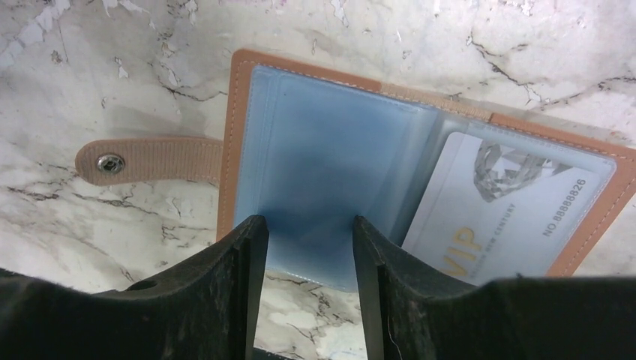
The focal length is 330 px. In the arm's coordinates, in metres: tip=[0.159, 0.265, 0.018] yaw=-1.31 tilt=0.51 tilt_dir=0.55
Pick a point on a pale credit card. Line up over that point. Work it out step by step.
Pale credit card: at (508, 198)
Going straight down, the gripper lands at: (309, 220)
Offset right in the picture ≈ 0.083 m
Offset up in the picture ≈ 0.017 m
Picture right, in the arm's axes = (cos(yaw), sin(yaw)) = (cos(-1.31), sin(-1.31)) = (0.258, -0.966)
Picture up, in the arm's axes = (-sin(yaw), cos(yaw)) = (0.966, 0.258)
Move = offset right * picture right + offset up * picture up = 0.083 * (0.258, -0.966) + 0.017 * (0.966, 0.258) = (0.038, -0.076) m
Target = tip + move = (0.159, 0.265) + (0.038, -0.076) = (0.197, 0.189) m
Length of the move = sqrt(0.038^2 + (-0.076)^2) = 0.085 m
Lined up to begin with (within 0.02 m)? 0.085 >= 0.02, so no
